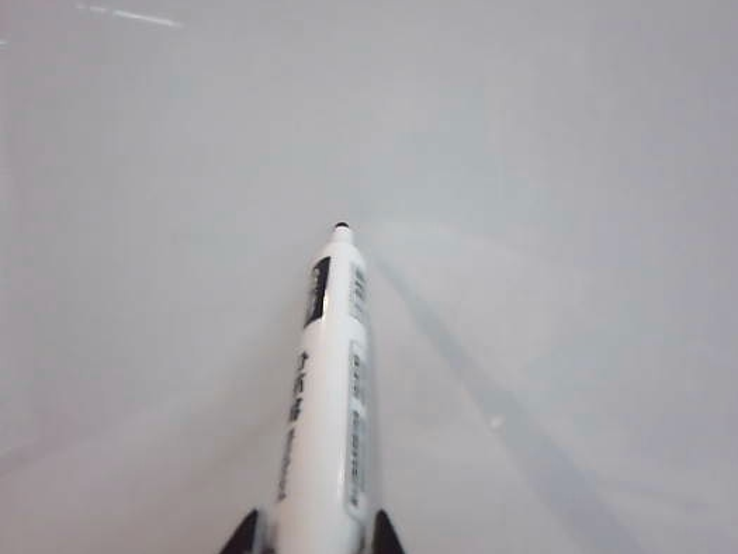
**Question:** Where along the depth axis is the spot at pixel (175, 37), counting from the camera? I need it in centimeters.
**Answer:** 22.1cm

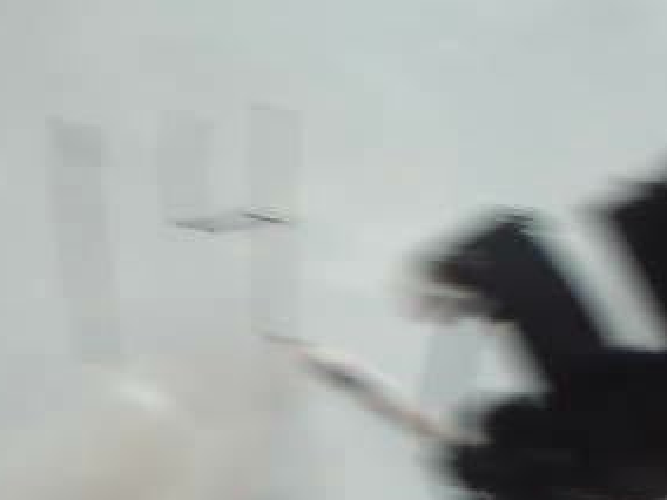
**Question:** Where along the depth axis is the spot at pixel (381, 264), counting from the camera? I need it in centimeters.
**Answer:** 61.2cm

